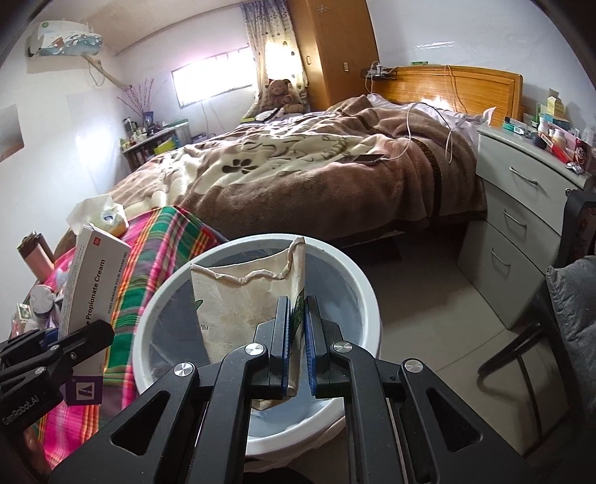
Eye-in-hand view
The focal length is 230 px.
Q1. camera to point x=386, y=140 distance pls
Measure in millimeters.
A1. 626 mm.

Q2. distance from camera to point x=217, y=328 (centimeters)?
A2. 11.5 cm.

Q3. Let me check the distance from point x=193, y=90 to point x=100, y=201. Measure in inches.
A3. 98.1 in.

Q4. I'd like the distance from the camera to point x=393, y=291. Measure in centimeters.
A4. 77.0 cm.

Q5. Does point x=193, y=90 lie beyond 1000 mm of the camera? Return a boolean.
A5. True

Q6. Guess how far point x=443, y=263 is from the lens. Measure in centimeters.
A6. 81.1 cm.

